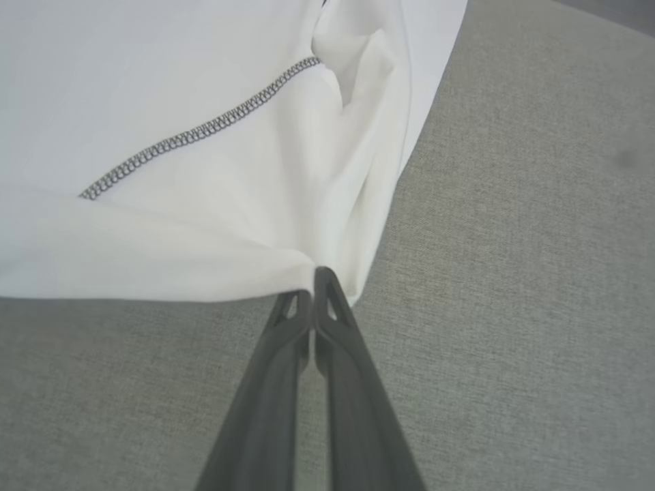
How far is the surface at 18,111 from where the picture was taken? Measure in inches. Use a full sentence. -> From the viewpoint of this photo, the surface at 18,111 is 6.2 inches away.
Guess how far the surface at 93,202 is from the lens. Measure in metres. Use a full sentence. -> The estimated depth of the surface at 93,202 from the camera is 0.147 metres.
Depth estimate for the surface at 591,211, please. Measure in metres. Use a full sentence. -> Relative to the camera, the surface at 591,211 sits at a depth of 0.201 metres.
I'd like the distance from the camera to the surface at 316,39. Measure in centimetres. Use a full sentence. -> The camera sees the surface at 316,39 at a depth of 19.0 centimetres.
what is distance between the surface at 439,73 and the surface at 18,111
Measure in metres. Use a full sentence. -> A string stretched from the surface at 439,73 to the surface at 18,111 would measure 0.238 metres.
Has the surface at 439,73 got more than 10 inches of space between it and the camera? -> no
